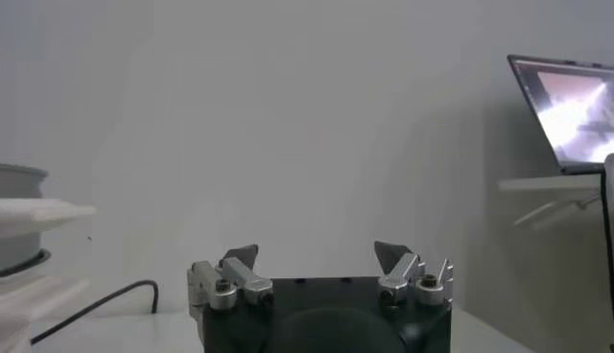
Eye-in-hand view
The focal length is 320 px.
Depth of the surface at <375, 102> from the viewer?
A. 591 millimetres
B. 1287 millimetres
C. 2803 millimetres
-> A. 591 millimetres
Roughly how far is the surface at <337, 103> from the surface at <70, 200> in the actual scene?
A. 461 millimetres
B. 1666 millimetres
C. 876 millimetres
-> A. 461 millimetres
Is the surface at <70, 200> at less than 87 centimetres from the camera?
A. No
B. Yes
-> B. Yes
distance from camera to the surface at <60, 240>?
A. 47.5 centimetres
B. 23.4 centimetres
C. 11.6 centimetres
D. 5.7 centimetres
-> A. 47.5 centimetres
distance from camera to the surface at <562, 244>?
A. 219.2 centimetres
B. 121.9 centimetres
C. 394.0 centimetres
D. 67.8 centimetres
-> D. 67.8 centimetres
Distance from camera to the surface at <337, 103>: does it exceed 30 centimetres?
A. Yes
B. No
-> A. Yes
